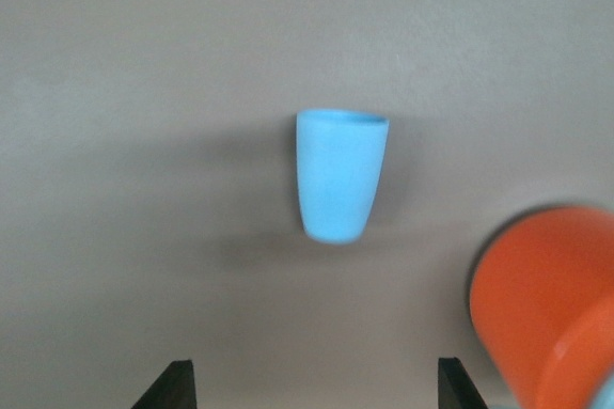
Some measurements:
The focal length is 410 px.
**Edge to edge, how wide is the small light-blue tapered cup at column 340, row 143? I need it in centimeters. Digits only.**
7.0

